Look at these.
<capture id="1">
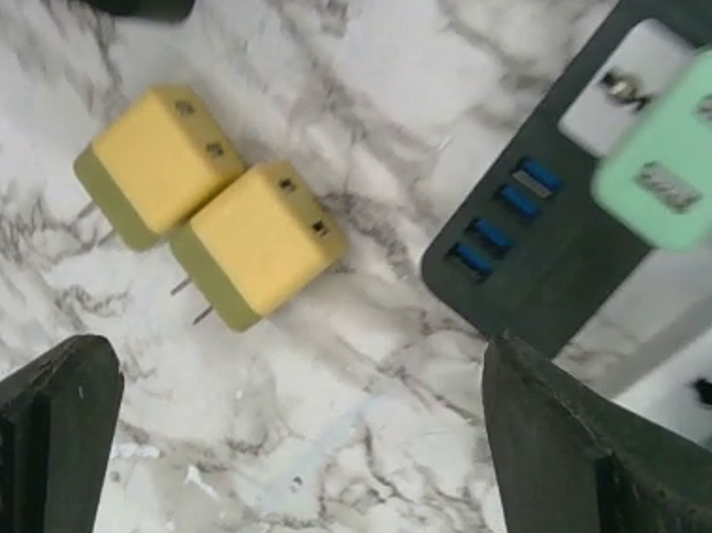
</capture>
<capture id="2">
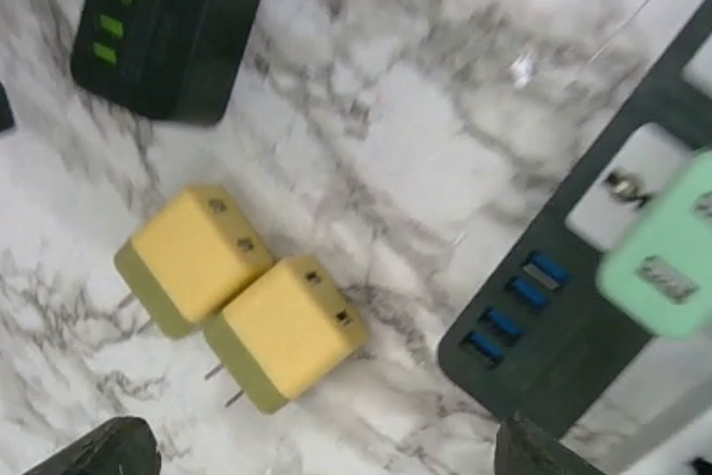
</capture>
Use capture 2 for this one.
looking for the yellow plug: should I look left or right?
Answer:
Left
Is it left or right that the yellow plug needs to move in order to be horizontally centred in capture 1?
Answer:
Right
